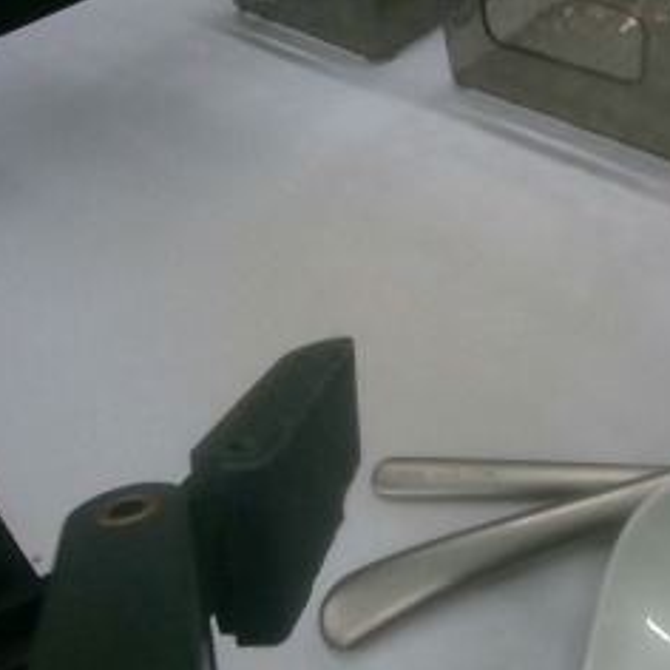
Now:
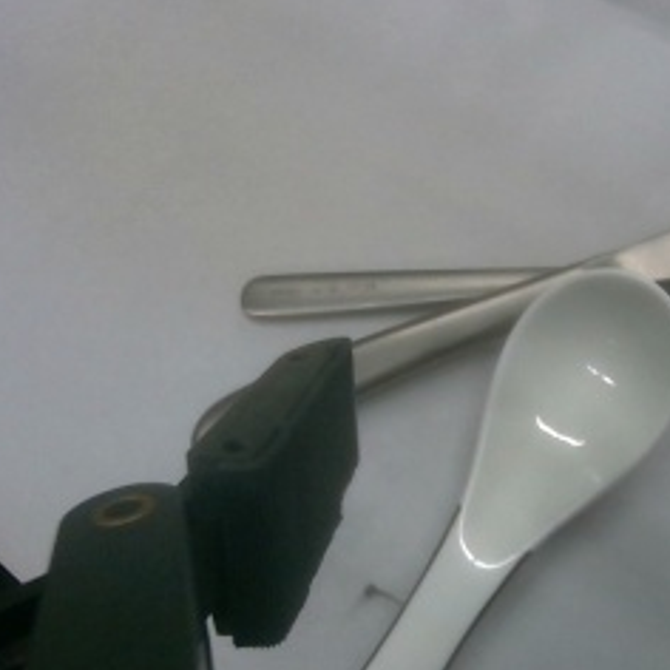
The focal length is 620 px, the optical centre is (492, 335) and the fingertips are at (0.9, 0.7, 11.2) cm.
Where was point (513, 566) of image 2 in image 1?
out of view
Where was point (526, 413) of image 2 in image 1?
[637, 612]
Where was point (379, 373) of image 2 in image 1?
[496, 560]
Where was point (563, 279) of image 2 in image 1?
out of view
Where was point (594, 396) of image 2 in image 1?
out of view
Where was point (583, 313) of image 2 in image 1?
out of view
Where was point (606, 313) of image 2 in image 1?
out of view
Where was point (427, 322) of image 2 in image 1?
[543, 512]
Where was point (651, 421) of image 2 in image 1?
out of view
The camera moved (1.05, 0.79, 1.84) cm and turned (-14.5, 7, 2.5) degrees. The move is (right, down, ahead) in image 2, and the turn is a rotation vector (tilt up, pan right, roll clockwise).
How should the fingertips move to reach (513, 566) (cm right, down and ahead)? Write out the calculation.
Same point in image 1: out of view, so can't triangulate
Depth by eye ≈ 14.1 cm
Right of the camera = (x - centre x) × depth / focal length = (513 - 492) × 14.1 / 620 = 0.5 cm
Down from the camera = (y - centre y) × depth / focal length = (566 - 335) × 14.1 / 620 = 5.3 cm
Offset = (right, down, depth) - fingertips = (0.5, 5.3, 14.1) - (0.9, 0.7, 11.2) = (-0.4, 4.6, 2.9) cm
Between the fingers? no
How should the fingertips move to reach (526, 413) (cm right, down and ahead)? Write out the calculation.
Same point in image 1: (637, 612)
Lens distortion: small
With the camera's turn undone = (637, 612) rotated by (14.5, -7, -2.5) degrees = (559, 432)
Shift in x = 559 - 526 = 33 px
Pixels from centre = 559 - 492 = 67 px
Depth = (focal length × move right - pixels from centre × move ahead) / shift = (620 × 1.05 - 67 × 1.84) / 33 = (651 - 123.28) / 33 = 527.72 / 33 = 16.0 cm
Right of the camera = (x - centre x) × depth / focal length = (526 - 492) × 16.0 / 620 = 0.9 cm
Down from the camera = (y - centre y) × depth / focal length = (413 - 335) × 16.0 / 620 = 2.0 cm
Offset = (right, down, depth) - fingertips = (0.9, 2.0, 16.0) - (0.9, 0.7, 11.2) = (0.0, 1.3, 4.8) cm
Between the fingers? no
